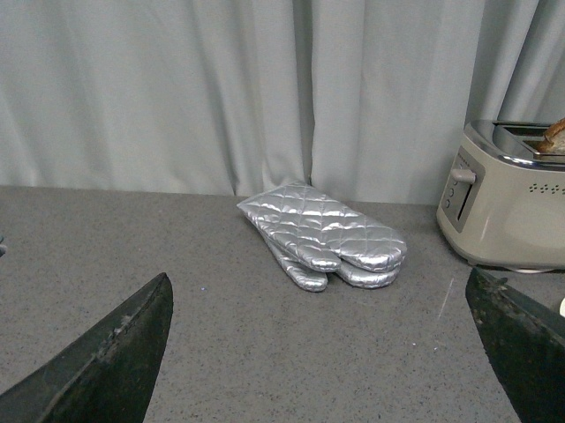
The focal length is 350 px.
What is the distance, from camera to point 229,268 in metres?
0.532

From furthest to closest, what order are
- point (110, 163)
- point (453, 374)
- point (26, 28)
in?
point (110, 163), point (26, 28), point (453, 374)

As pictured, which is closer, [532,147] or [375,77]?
[532,147]

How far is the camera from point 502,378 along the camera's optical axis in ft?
0.279

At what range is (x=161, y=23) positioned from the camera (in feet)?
1.779

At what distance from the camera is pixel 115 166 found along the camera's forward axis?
69.1 cm

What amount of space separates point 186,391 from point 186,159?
437 mm

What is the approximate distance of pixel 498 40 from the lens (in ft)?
1.769

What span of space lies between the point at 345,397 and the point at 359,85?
1.495ft

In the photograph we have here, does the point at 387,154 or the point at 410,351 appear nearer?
the point at 410,351

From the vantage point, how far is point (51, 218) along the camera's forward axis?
24.75 inches

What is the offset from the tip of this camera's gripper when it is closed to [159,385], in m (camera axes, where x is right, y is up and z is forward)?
(-0.139, -0.159, 0.266)

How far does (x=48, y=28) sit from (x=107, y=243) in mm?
356

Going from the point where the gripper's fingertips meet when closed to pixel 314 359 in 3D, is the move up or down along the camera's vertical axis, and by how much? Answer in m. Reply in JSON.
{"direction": "down", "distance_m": 0.144}

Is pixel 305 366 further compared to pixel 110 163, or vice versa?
pixel 110 163

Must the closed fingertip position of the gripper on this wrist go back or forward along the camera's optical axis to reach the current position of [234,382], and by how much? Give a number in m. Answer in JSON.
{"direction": "forward", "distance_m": 0.271}

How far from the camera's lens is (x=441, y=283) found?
0.516 metres

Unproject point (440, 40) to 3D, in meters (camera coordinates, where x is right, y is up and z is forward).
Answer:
(0.241, 0.271, 0.534)

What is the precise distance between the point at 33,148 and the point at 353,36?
24.56 inches

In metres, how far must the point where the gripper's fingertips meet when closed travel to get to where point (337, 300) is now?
0.399

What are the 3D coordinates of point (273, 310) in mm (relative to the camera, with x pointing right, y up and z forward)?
(-12, -123, 462)

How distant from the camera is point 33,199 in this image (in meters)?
0.684

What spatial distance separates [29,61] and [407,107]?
0.641 metres

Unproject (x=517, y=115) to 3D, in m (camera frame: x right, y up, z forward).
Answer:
(0.400, 0.171, 0.592)

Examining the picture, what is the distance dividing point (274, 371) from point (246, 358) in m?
0.035

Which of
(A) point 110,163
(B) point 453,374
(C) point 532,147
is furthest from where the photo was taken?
(A) point 110,163

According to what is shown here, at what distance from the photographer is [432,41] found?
21.18 inches
